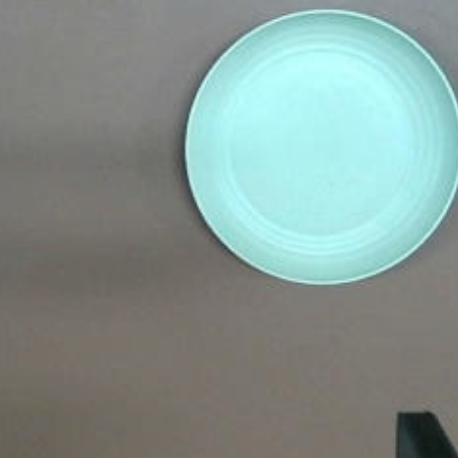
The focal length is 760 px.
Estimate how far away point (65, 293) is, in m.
0.660
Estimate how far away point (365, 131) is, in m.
0.626
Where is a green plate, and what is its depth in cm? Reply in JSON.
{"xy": [326, 121], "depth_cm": 62.6}
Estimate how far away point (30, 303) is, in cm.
66.2
